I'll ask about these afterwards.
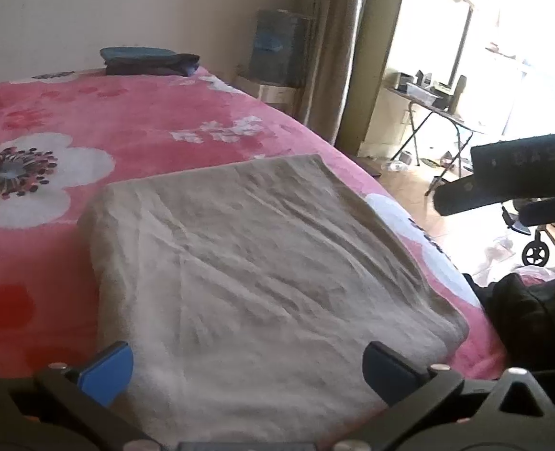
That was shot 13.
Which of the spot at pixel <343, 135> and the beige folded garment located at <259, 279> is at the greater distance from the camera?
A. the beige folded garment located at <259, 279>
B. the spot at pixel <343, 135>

B.

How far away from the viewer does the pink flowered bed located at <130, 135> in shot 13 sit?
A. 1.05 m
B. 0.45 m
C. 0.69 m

B.

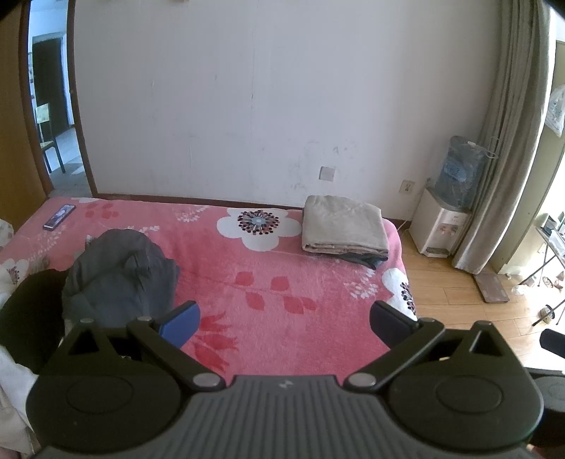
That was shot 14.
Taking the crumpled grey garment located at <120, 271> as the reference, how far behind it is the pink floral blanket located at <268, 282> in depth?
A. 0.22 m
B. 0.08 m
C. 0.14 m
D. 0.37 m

A.

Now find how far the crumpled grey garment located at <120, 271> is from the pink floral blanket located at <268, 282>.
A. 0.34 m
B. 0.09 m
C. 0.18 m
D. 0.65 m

A.

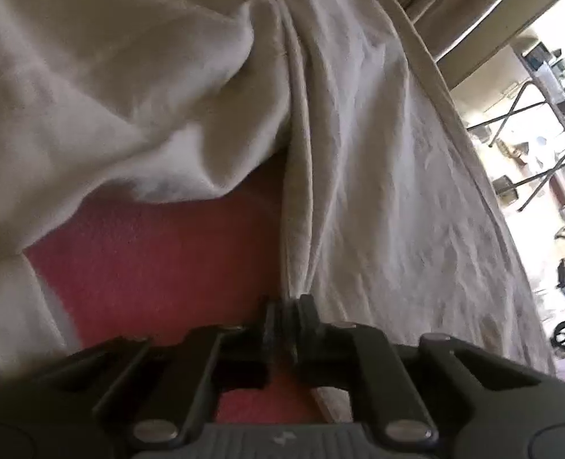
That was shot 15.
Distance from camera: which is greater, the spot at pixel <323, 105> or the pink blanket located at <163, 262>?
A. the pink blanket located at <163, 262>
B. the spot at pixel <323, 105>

B.

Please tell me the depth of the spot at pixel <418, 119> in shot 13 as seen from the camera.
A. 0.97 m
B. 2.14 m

B.

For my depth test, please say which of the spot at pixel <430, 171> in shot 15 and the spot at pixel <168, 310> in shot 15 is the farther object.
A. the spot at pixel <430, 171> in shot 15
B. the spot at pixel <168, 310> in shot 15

A.

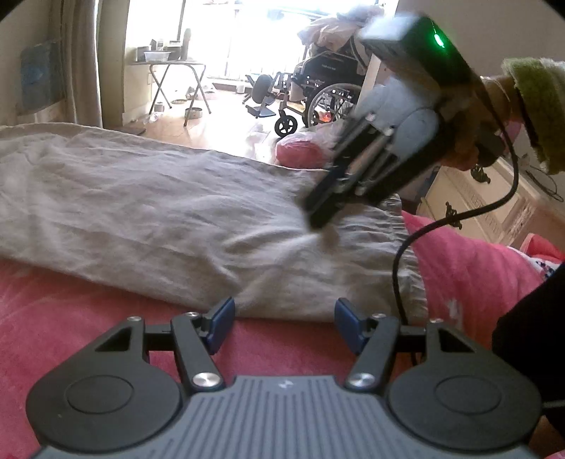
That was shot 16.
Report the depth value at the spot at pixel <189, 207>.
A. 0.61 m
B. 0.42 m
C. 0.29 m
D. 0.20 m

D.

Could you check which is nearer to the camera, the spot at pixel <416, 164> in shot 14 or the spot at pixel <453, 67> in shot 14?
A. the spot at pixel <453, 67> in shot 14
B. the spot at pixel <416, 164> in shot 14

A.

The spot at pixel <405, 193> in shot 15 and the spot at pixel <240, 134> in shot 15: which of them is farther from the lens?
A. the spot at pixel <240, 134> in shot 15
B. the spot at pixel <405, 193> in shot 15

B.

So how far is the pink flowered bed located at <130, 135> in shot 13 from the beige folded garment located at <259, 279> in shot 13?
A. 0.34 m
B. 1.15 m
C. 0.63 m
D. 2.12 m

A.

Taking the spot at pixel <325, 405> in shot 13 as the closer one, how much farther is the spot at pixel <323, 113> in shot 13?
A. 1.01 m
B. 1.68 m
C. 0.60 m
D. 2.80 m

B.

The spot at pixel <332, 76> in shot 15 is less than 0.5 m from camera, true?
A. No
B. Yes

B.

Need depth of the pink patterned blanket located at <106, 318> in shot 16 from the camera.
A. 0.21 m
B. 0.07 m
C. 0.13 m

C.

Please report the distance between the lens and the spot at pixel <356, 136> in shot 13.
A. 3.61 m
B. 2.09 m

B.

